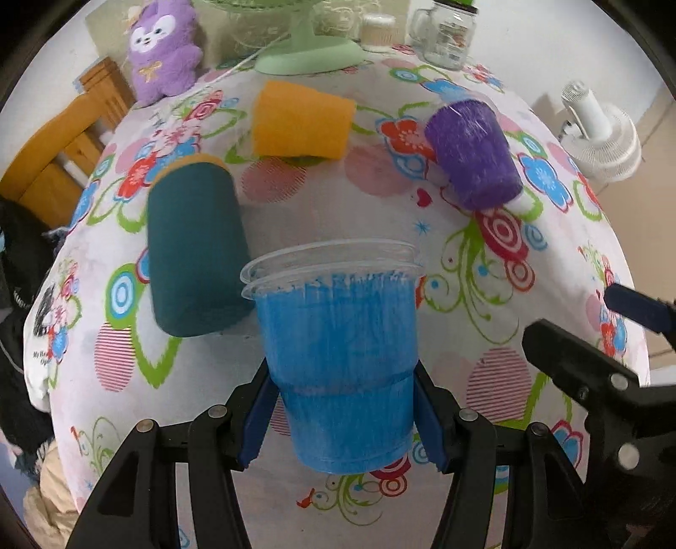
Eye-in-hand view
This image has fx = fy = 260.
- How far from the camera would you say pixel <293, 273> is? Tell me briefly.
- Looking through the camera, pixel <293, 273> is about 0.078 m away.
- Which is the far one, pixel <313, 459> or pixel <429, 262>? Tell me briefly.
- Ranking pixel <313, 459> and pixel <429, 262> by depth, the farther comes out as pixel <429, 262>.
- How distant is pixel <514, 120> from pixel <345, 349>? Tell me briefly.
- The distance from pixel <345, 349> to pixel <514, 120> is 0.390 m.
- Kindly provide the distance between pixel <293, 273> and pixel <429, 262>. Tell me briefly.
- The distance from pixel <293, 273> to pixel <429, 262> is 0.118 m.
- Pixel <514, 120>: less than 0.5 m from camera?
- Yes.
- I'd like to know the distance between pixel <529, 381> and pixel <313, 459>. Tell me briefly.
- Pixel <529, 381> and pixel <313, 459> are 0.156 m apart.
